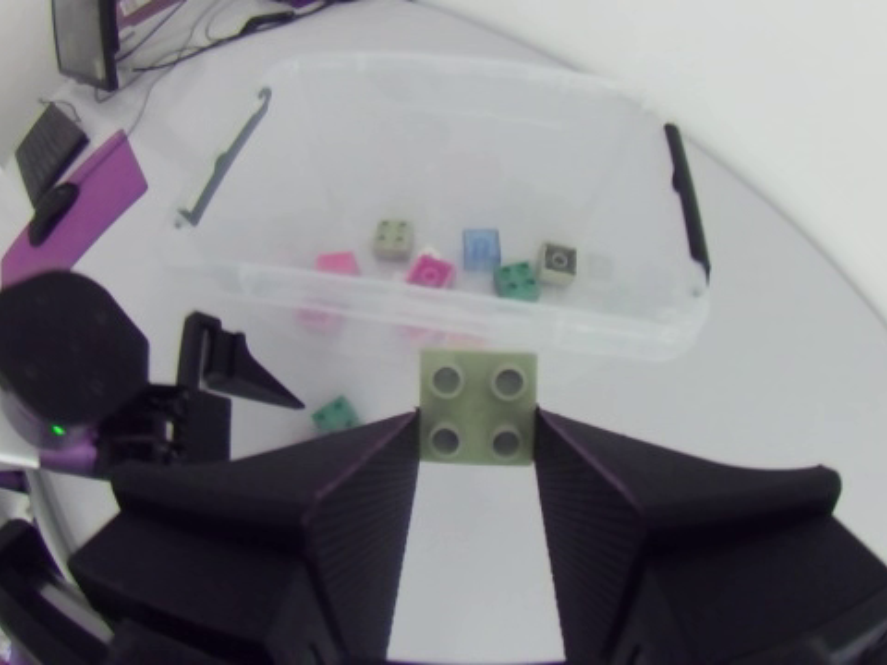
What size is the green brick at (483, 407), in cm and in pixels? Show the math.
Real size ≈ 2.9 cm
Opposite edges: (421, 405), (535, 410)
Apparent size = √((535 − 421)² + (410 − 405)²) = 114 px
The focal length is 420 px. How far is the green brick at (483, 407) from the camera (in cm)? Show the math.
Distance from the camera = focal length × real size ÷ apparent size = 420 × 2.9 ÷ 114 = 10.7 cm
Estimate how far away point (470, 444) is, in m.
0.10
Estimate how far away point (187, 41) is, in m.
0.60
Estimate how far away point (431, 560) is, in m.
0.27
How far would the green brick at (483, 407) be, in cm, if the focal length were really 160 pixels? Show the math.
Distance from the camera = focal length × real size ÷ apparent size = 160 × 2.9 ÷ 114 = 4.1 cm
